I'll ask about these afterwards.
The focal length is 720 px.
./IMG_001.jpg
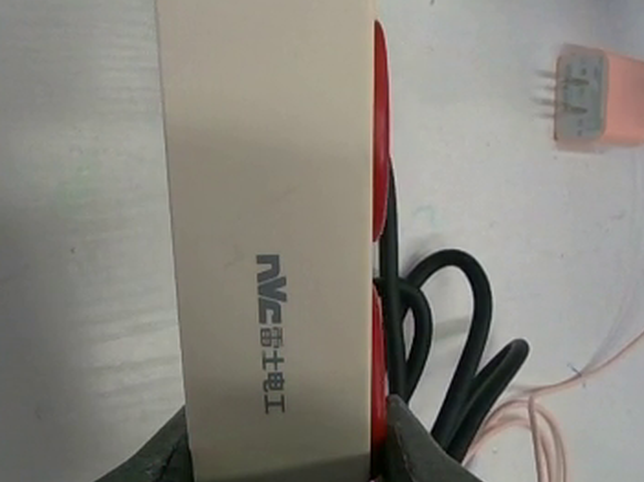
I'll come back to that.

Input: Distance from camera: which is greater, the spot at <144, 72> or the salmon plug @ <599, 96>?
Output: the salmon plug @ <599, 96>
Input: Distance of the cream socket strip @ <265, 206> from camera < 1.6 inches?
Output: no
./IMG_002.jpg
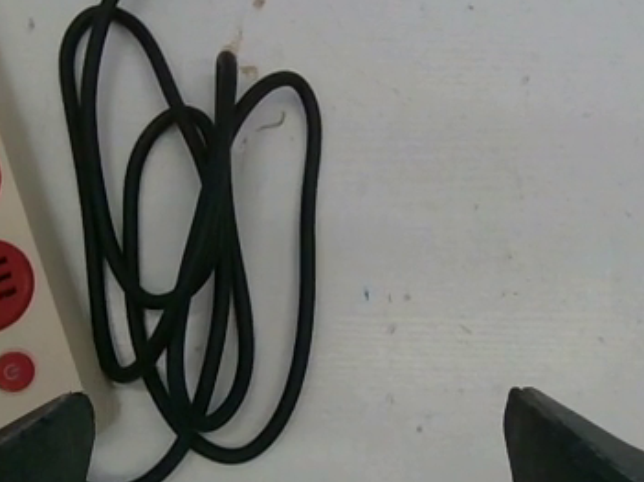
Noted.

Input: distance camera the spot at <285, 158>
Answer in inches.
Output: 13.1 inches
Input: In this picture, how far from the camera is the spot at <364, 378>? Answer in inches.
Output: 12.2 inches
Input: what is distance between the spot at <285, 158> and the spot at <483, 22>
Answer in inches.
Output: 4.8 inches
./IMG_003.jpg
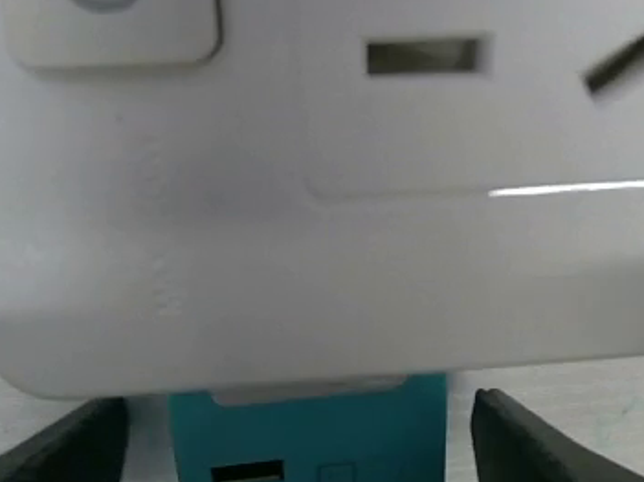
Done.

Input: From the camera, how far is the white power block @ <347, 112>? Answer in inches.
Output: 2.9 inches
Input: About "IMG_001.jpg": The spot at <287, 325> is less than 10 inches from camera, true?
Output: yes
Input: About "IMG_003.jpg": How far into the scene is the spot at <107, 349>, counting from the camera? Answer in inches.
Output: 3.1 inches
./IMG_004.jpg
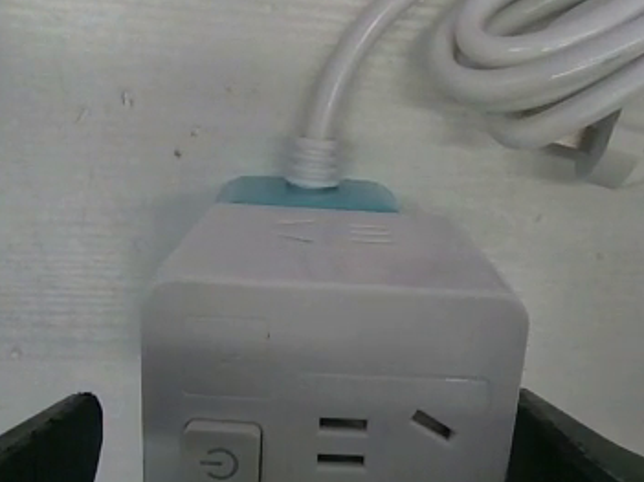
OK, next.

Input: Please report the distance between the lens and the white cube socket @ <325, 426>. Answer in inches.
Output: 4.2 inches
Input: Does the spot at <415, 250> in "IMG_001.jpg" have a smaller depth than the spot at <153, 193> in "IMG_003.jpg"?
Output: no
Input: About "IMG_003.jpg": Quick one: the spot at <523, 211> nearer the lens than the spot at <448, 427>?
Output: yes
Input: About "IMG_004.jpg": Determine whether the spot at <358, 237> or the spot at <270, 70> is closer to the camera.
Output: the spot at <358, 237>
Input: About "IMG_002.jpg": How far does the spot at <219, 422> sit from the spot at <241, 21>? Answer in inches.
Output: 7.4 inches
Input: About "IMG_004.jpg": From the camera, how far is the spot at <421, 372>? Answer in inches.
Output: 4.2 inches
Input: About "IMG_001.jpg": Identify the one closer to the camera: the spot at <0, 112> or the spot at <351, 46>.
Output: the spot at <351, 46>
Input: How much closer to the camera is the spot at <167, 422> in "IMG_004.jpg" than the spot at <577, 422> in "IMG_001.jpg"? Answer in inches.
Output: 10.4 inches
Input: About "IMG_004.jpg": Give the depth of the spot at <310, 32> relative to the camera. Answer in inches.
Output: 7.2 inches
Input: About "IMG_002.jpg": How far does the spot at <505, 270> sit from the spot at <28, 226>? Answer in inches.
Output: 8.1 inches
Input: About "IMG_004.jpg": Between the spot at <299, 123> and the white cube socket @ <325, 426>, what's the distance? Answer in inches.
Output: 3.9 inches
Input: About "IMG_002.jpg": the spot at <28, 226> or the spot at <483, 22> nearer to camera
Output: the spot at <28, 226>
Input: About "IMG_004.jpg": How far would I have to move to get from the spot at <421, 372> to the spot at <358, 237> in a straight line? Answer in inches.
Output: 1.4 inches
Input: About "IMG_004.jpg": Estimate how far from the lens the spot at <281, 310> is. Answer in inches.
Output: 4.1 inches
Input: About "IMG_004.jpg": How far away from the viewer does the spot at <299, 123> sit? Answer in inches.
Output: 7.4 inches
